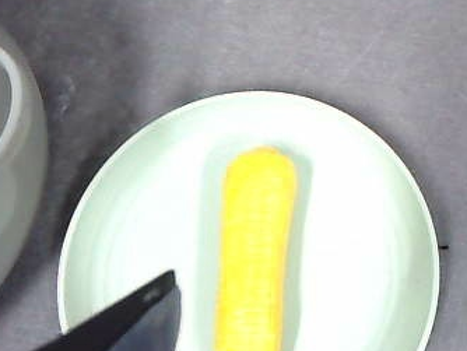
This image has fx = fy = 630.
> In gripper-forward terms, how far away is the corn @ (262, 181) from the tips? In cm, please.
19.0 centimetres
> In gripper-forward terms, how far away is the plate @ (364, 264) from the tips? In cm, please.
19.4 centimetres
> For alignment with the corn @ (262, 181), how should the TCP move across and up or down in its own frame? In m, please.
left by 0.034 metres; down by 0.056 metres
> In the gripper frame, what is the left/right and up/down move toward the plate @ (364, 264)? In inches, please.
right by 0.8 inches; down by 4.3 inches
